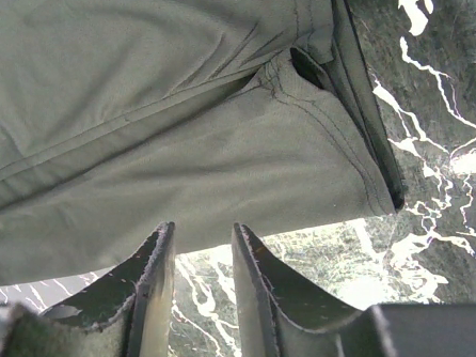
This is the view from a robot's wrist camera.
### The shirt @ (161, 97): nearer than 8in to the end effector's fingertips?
yes

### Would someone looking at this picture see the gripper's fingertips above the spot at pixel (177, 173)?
no

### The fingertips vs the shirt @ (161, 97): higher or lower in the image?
lower

